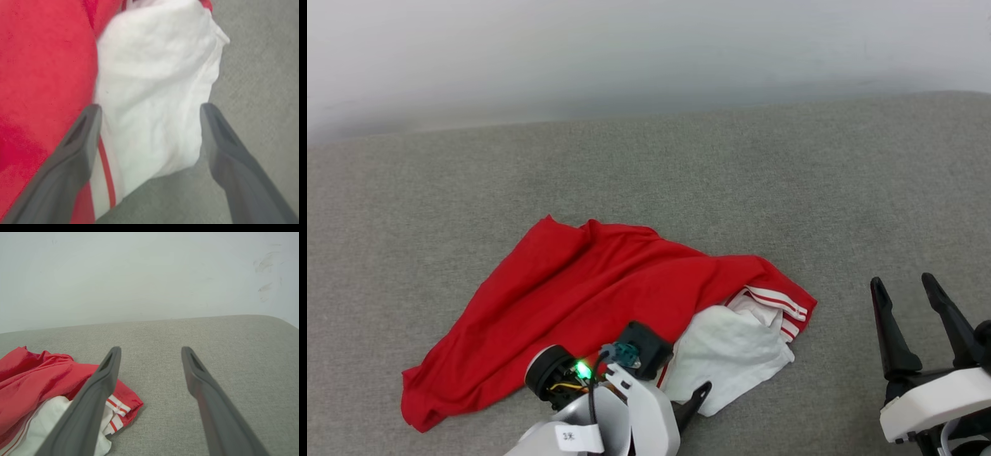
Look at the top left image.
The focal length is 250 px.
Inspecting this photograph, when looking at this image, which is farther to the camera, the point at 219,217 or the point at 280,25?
the point at 280,25

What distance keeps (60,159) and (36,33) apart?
3.39 inches

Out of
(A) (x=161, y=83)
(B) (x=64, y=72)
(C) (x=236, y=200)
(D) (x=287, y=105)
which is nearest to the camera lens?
(C) (x=236, y=200)

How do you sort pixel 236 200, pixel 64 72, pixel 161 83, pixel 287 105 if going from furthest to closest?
1. pixel 287 105
2. pixel 161 83
3. pixel 64 72
4. pixel 236 200

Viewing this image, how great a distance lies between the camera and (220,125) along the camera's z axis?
9.2cm

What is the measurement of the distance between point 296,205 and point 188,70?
0.127 meters

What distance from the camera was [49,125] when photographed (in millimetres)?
124

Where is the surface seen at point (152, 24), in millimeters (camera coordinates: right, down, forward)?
(2, -55, 151)

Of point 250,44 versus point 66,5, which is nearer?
point 66,5

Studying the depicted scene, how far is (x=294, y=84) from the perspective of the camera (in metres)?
0.212

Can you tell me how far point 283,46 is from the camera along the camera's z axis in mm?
221

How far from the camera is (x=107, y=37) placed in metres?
0.148

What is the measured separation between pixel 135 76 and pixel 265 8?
0.165 meters

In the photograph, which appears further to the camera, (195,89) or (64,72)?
(195,89)

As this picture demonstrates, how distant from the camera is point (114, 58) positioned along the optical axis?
0.486ft

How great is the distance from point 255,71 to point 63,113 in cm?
16.0

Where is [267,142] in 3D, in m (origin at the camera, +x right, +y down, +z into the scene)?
(0.092, 0.023, 0.191)

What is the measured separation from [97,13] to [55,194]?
4.25 inches

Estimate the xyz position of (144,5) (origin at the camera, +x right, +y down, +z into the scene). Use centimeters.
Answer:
(-0.4, -7.4, 16.7)

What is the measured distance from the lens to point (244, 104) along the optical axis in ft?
0.641

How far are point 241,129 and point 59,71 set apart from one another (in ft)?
0.444

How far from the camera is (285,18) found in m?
0.232

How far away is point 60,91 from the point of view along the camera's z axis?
0.128 metres
